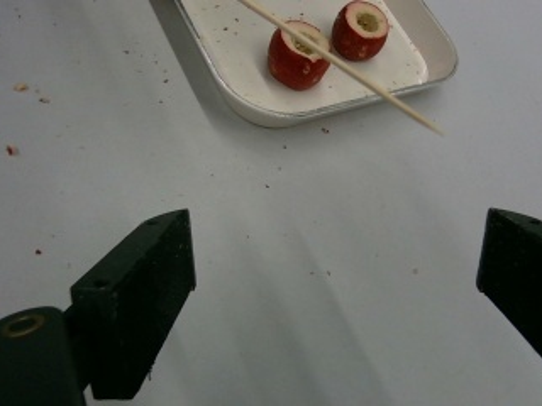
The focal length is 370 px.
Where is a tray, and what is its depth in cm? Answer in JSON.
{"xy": [415, 60], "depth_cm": 22.8}
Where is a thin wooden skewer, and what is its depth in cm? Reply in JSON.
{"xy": [336, 63], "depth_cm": 18.5}
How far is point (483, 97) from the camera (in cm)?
24.1
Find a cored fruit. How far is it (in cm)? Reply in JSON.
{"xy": [361, 26], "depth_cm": 20.6}
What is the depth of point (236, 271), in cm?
14.1
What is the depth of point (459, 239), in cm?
18.5
